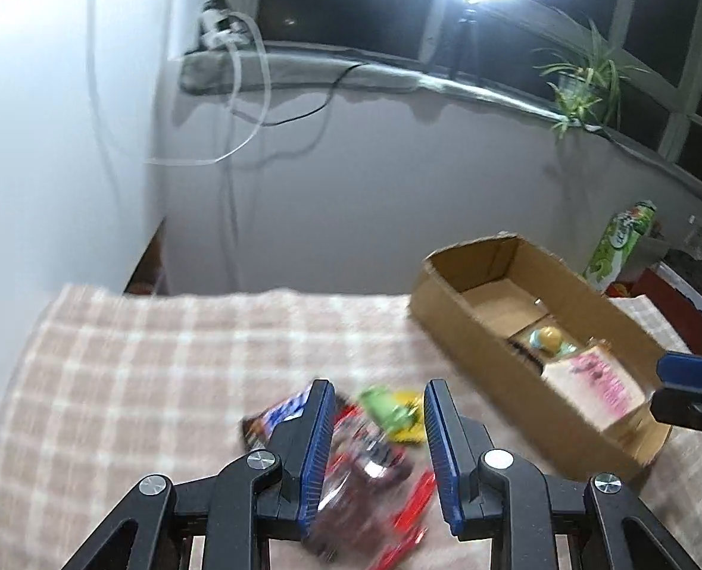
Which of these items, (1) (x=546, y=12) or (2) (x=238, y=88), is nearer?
(2) (x=238, y=88)

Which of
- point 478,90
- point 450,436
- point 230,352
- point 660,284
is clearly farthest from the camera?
point 660,284

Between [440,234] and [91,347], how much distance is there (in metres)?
0.701

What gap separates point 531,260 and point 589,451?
24.5 cm

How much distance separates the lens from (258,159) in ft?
2.110

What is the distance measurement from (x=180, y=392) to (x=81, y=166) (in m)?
0.301

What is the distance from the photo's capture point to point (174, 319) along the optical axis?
0.970 ft

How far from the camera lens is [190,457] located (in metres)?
0.204

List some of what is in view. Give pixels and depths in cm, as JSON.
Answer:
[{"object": "checked cloth", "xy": [147, 376], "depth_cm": 24.5}, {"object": "plant", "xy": [589, 78], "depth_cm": 55.4}, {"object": "green carton", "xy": [621, 243], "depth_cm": 79.1}]

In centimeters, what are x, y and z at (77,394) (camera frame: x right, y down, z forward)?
(-21.3, 8.1, 21.5)

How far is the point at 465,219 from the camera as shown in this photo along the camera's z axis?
0.774 m

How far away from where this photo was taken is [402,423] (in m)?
0.240

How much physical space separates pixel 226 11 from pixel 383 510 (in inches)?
35.17

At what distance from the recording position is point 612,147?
2.244 feet

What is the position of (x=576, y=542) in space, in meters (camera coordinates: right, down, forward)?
(0.049, 0.058, 0.055)

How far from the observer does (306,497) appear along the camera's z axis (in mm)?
69

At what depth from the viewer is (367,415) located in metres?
0.250
